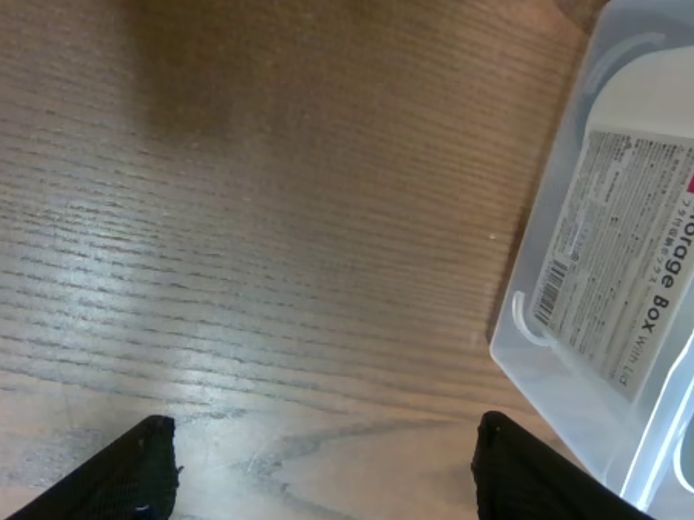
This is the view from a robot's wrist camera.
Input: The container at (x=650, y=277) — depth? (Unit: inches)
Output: ~6.0 in
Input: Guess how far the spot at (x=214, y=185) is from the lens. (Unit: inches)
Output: ~7.1 in
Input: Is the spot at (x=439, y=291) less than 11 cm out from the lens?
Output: No
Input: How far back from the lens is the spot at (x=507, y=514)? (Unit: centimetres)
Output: ~8.2 cm
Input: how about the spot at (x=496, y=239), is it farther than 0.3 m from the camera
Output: No
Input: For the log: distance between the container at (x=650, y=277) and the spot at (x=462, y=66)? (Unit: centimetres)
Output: ~9.9 cm
